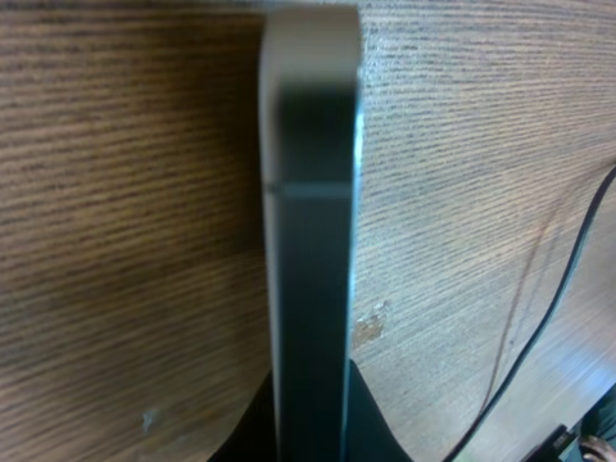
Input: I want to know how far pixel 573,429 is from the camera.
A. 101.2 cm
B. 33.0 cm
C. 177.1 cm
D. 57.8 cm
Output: D
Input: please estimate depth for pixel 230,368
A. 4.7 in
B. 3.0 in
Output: A
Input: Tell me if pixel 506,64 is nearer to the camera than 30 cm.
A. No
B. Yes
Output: B
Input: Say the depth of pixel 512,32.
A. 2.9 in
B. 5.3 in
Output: B
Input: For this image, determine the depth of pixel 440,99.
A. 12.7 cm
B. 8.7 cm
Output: A
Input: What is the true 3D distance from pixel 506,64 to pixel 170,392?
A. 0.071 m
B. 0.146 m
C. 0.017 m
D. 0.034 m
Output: B
